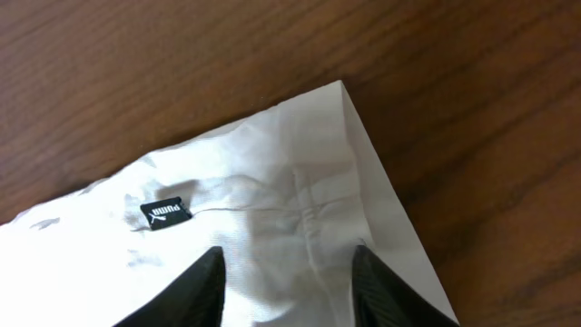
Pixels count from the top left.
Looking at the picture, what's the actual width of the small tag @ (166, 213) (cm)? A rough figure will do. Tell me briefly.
1 cm
